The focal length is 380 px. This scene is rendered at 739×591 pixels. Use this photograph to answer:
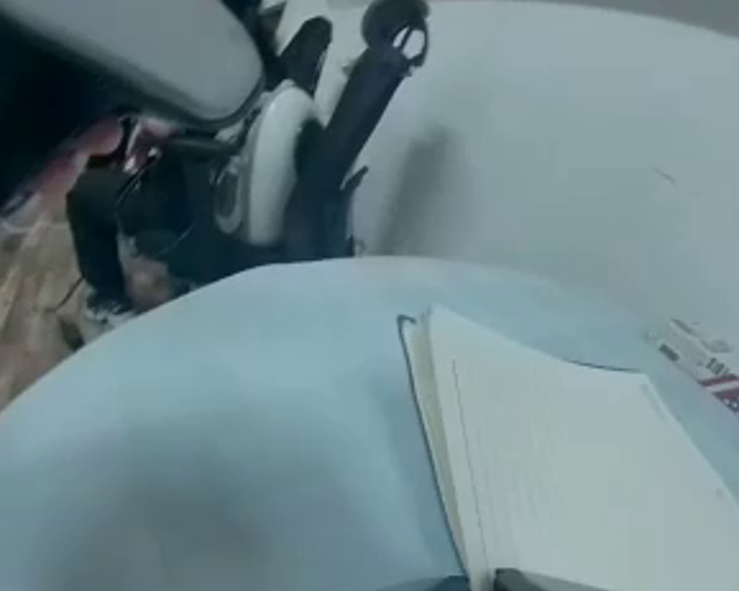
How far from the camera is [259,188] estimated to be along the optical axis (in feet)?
3.423

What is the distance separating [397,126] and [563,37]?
2.505ft

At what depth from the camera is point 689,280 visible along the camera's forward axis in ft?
1.974

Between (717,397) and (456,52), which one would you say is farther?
(456,52)

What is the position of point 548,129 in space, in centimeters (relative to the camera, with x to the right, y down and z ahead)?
(43.6, -45.6, 93.9)

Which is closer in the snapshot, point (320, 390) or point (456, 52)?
point (320, 390)

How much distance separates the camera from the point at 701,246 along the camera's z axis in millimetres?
583

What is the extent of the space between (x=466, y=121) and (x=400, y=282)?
1049mm

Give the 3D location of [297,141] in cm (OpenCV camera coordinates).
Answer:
(-19.6, -40.4, 106.6)

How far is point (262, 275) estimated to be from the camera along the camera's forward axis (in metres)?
0.324

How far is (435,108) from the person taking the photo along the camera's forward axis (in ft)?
4.484

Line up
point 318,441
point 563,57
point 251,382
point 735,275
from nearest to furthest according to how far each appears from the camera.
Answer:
point 318,441 → point 251,382 → point 735,275 → point 563,57

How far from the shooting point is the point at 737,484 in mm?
188

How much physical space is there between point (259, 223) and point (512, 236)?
26.33 inches

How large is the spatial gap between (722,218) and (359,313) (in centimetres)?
72.6

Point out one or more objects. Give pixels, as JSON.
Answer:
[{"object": "notebook", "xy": [563, 466]}]

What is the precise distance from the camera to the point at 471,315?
34.2 centimetres

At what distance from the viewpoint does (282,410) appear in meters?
0.202
